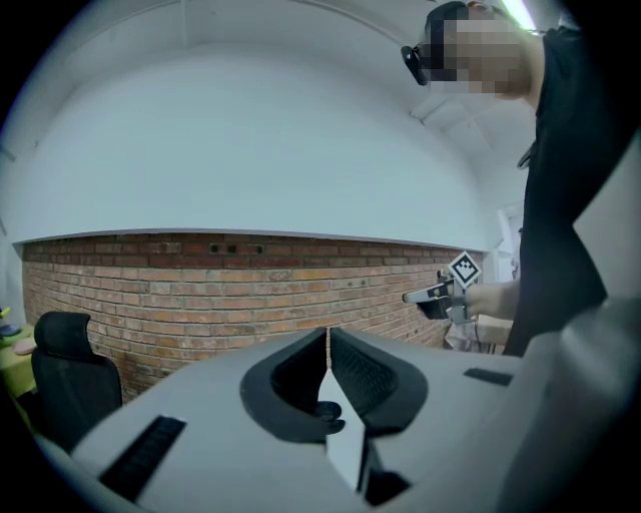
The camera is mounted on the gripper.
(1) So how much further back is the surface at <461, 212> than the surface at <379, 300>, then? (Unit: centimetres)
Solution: 37.1
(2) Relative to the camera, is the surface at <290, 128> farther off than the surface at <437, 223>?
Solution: Nope.
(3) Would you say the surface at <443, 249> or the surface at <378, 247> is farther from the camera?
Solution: surface at <443, 249>
